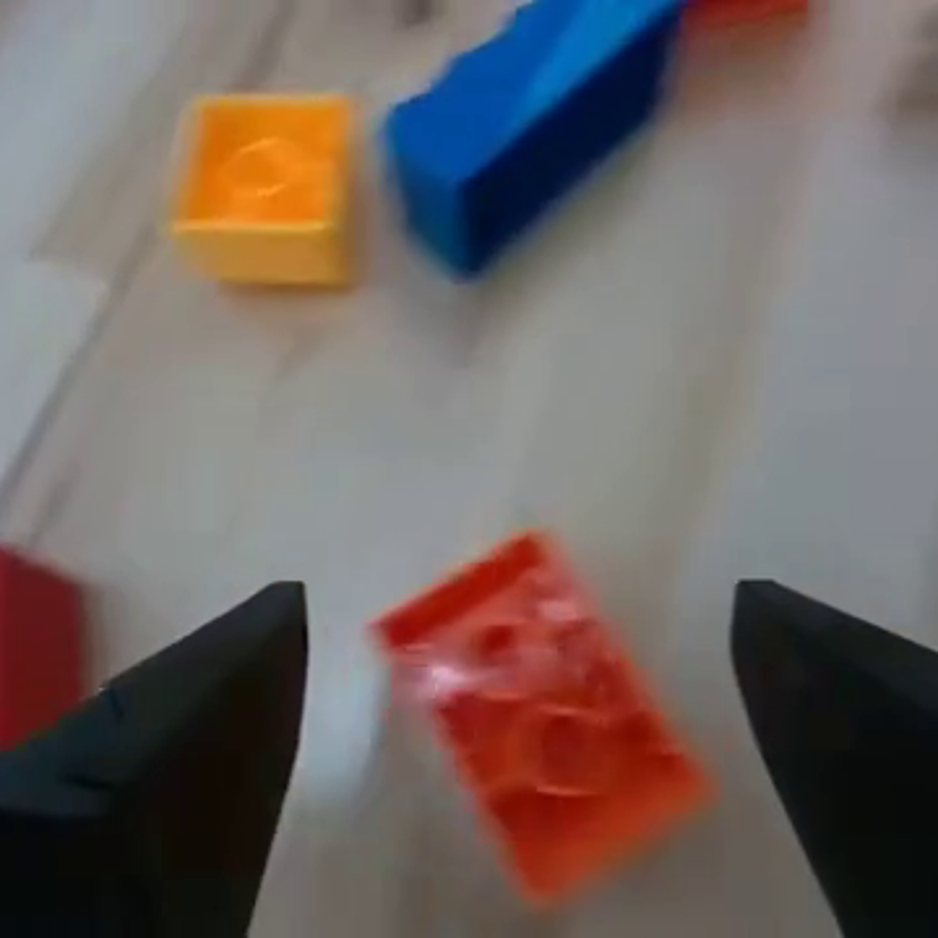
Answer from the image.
the yellow block near [261, 199] camera range	16.5cm.
the yellow block near [261, 199] grip opening	3.3cm.
